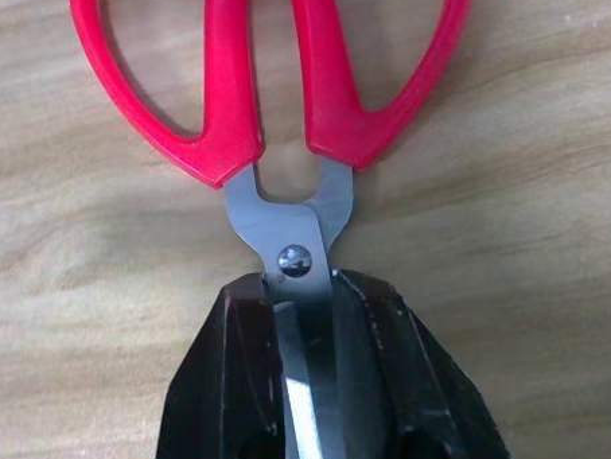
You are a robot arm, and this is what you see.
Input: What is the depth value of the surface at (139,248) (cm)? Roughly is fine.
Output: 11
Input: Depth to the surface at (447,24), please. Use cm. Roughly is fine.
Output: 11
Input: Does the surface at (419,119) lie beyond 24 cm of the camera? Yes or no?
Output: no
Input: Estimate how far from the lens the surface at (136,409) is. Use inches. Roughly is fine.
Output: 4
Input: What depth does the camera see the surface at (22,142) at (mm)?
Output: 119
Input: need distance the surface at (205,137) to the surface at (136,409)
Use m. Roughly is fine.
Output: 0.06
